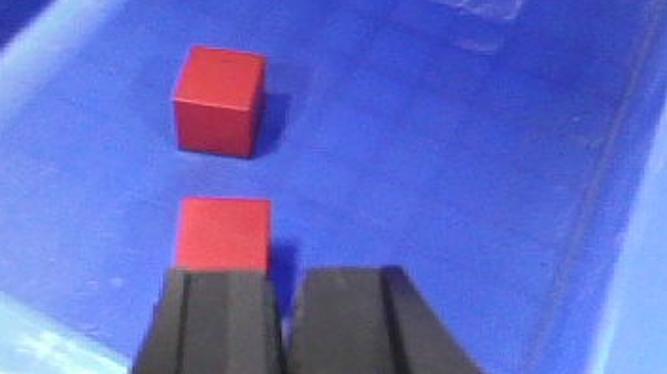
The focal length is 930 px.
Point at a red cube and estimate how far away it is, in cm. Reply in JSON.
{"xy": [220, 89], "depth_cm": 41.4}
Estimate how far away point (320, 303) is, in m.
0.106
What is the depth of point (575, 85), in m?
0.470
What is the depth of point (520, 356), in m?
0.366
